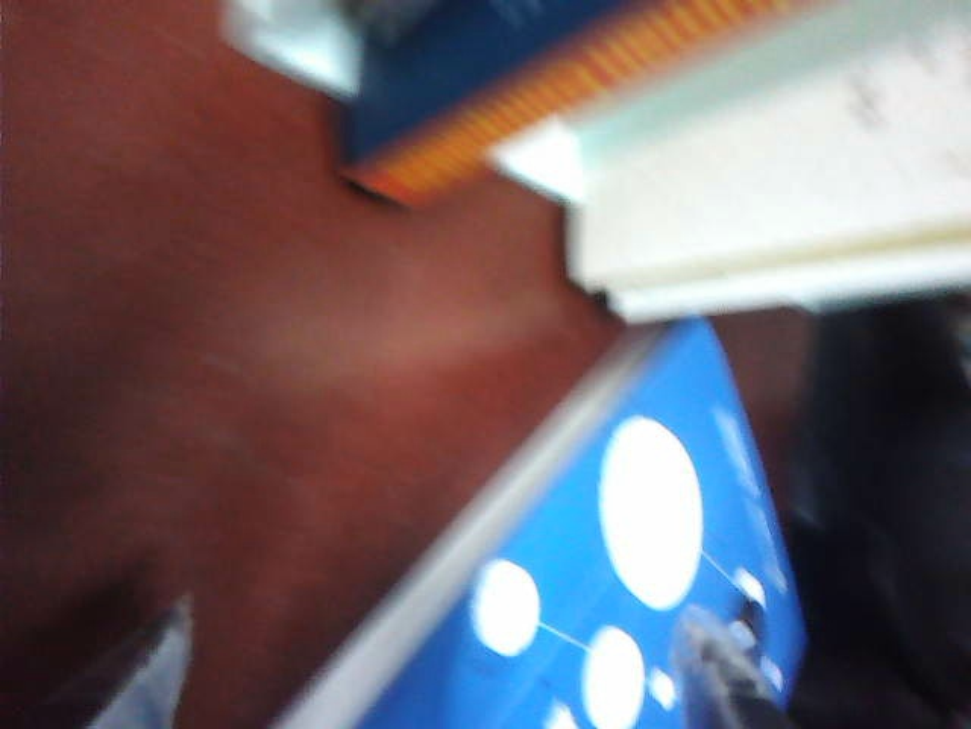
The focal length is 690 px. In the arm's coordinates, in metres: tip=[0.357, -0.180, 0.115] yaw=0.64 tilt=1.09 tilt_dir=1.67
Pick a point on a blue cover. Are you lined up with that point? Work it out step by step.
Blue cover: at (480, 672)
Where the gripper would land, going straight down: (207, 630)
Offset right in the picture ≈ 0.060 m
Offset up in the picture ≈ -0.008 m
Picture right, in the arm's axes = (cos(yaw), sin(yaw)) = (cos(0.64), sin(0.64)) = (0.802, 0.597)
Picture up, in the arm's axes = (-sin(yaw), cos(yaw)) = (-0.597, 0.802)
Move = offset right × picture right + offset up × picture up = 0.060 × (0.802, 0.597) + (-0.008) × (-0.597, 0.802) = (0.053, 0.029) m
New position = tip + move = (0.357, -0.180) + (0.053, 0.029) = (0.410, -0.151) m
Length of the move = √(0.053² + 0.029²) = 0.060 m
Lined up (within 0.02 m)? 0.060 ≥ 0.02, so no
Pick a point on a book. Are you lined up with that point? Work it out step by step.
Book: at (628, 520)
Where the gripper would land, going straight down: (207, 630)
Offset right in the picture ≈ 0.125 m
Offset up in the picture ≈ 0.034 m
Picture right, in the arm's axes = (cos(yaw), sin(yaw)) = (cos(0.64), sin(0.64)) = (0.802, 0.597)
Picture up, in the arm's axes = (-sin(yaw), cos(yaw)) = (-0.597, 0.802)
Move = offset right × picture right + offset up × picture up = 0.125 × (0.802, 0.597) + 0.034 × (-0.597, 0.802) = (0.080, 0.102) m
New position = tip + move = (0.357, -0.180) + (0.080, 0.102) = (0.437, -0.078) m
Length of the move = √(0.080² + 0.102²) = 0.130 m
Lined up (within 0.02 m)? 0.130 ≥ 0.02, so no
